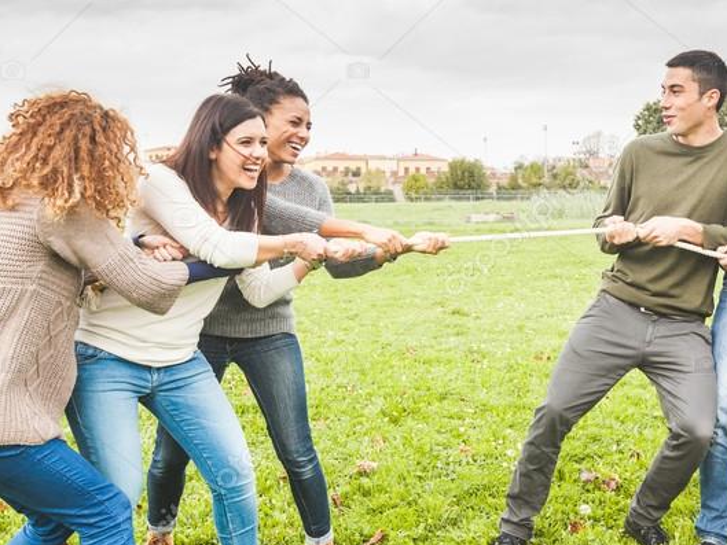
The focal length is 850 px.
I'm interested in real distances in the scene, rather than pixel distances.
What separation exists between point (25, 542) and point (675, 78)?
3.76 meters

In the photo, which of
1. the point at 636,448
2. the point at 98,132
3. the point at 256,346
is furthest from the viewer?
the point at 636,448

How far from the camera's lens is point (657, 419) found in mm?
6942

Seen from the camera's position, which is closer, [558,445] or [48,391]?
[48,391]

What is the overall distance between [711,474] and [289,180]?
2781 mm

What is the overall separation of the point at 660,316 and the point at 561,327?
23.9ft

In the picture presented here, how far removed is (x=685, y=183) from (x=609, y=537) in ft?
6.73

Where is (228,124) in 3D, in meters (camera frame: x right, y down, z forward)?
(-0.58, -0.65, 3.84)

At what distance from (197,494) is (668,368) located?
3172 mm

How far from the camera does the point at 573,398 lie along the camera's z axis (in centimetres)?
441

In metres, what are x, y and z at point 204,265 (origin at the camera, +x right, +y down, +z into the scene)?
(-0.67, -0.03, 3.70)

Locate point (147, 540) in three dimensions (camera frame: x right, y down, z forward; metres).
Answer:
(-1.20, 1.51, 4.89)

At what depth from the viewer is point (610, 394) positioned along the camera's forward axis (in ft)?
25.2

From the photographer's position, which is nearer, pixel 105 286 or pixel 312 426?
pixel 105 286

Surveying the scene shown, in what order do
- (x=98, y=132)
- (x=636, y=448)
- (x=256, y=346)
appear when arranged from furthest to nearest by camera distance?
(x=636, y=448)
(x=256, y=346)
(x=98, y=132)

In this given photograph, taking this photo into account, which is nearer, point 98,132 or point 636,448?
point 98,132

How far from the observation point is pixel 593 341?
4.46 m

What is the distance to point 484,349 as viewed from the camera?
1011 centimetres

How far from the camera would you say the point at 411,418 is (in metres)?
7.33

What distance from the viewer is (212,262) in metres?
3.66

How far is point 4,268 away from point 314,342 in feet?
25.7

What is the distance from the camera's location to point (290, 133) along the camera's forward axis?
172 inches

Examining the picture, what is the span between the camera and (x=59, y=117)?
3.26 meters
